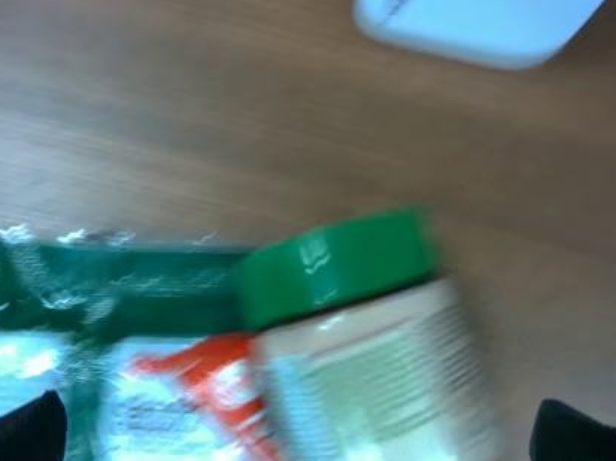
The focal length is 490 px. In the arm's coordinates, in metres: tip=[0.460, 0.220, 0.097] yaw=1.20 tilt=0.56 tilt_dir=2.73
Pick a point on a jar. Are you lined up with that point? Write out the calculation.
Jar: at (367, 355)
Spot straight below the gripper: (294, 383)
Gap right in the picture ≈ 0.021 m
Gap up in the picture ≈ 0.009 m
Picture right, in the arm's axes = (cos(yaw), sin(yaw)) = (cos(1.20), sin(1.20)) = (0.362, 0.932)
Picture up, in the arm's axes = (-sin(yaw), cos(yaw)) = (-0.932, 0.362)
Move = gap right · picture right + gap up · picture up = 0.021 · (0.362, 0.932) + 0.009 · (-0.932, 0.362) = (-0.001, 0.023) m
Target = tip + move = (0.460, 0.220) + (-0.001, 0.023) = (0.459, 0.243) m
Length of the move = √((-0.001)² + 0.023²) = 0.023 m
Lined up (within 0.02 m)? 0.023 ≥ 0.02, so no
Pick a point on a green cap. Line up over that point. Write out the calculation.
Green cap: at (360, 258)
Spot straight below the gripper: (294, 383)
Gap right in the picture ≈ 0.021 m
Gap up in the picture ≈ 0.038 m
Picture right, in the arm's axes = (cos(yaw), sin(yaw)) = (cos(1.20), sin(1.20)) = (0.362, 0.932)
Picture up, in the arm's axes = (-sin(yaw), cos(yaw)) = (-0.932, 0.362)
Move = gap right · picture right + gap up · picture up = 0.021 · (0.362, 0.932) + 0.038 · (-0.932, 0.362) = (-0.028, 0.033) m
Target = tip + move = (0.460, 0.220) + (-0.028, 0.033) = (0.432, 0.253) m
Length of the move = √((-0.028)² + 0.033²) = 0.043 m
Lined up already (within 0.02 m)? 0.043 ≥ 0.02, so no
